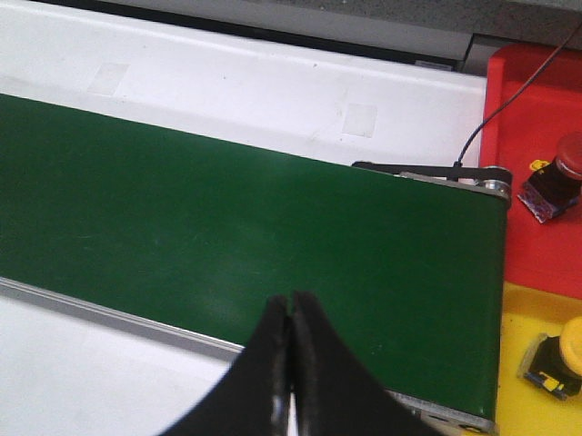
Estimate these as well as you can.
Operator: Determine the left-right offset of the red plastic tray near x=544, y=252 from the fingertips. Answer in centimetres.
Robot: The lateral move that lines the hand up with the red plastic tray near x=544, y=252 is 20 centimetres to the right.
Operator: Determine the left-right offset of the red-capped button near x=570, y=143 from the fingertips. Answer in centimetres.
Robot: The lateral move that lines the hand up with the red-capped button near x=570, y=143 is 20 centimetres to the right.
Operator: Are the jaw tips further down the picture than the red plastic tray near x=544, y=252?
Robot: Yes.
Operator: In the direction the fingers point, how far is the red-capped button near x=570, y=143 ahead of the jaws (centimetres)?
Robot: The along-axis distance from the fingertips to the red-capped button near x=570, y=143 works out to 23 centimetres.
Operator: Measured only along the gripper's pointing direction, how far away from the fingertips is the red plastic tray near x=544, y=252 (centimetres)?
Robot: Along the tool axis, the red plastic tray near x=544, y=252 sits beyond the tool tip by 24 centimetres.
